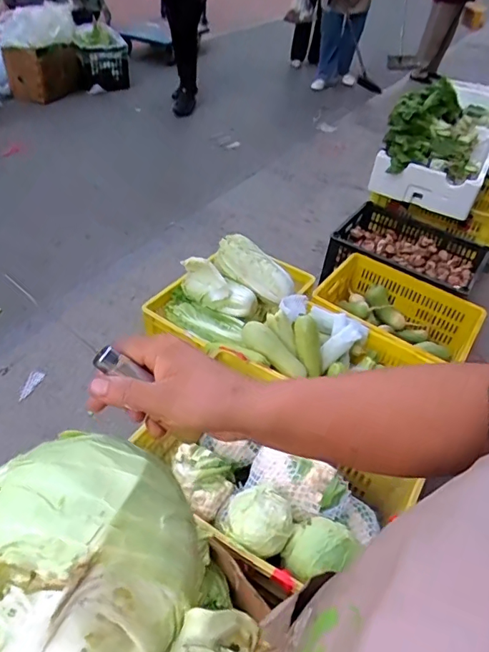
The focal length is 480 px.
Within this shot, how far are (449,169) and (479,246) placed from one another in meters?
0.38

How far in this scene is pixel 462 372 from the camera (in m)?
0.34

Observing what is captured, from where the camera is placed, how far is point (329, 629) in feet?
0.91

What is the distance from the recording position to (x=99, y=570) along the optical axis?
241 mm

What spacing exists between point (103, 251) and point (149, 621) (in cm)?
205.9

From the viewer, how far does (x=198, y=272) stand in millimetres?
1578

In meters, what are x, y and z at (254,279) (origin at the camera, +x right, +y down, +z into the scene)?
(0.032, -0.155, 1.580)

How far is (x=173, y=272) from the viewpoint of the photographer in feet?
7.08

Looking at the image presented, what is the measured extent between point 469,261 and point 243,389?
83.58 inches

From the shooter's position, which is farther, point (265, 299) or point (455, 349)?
point (455, 349)

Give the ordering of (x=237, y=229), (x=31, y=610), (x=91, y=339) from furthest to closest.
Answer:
(x=237, y=229), (x=91, y=339), (x=31, y=610)

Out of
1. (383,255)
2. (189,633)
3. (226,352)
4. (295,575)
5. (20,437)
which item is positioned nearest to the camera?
(189,633)

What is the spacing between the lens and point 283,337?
1.41 meters

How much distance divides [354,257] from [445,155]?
2.622ft

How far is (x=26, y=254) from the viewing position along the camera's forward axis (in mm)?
2173

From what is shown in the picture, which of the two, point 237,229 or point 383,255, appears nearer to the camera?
point 383,255

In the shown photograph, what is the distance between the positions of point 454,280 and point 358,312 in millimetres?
530

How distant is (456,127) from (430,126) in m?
0.21

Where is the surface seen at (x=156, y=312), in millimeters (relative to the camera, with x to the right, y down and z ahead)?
(-282, -45, 1536)

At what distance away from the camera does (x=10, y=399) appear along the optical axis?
158.1 centimetres

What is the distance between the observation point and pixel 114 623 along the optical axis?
0.24m

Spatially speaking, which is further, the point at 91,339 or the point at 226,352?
the point at 91,339

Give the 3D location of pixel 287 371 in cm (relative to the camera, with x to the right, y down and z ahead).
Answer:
(12.4, 13.0, 136.6)
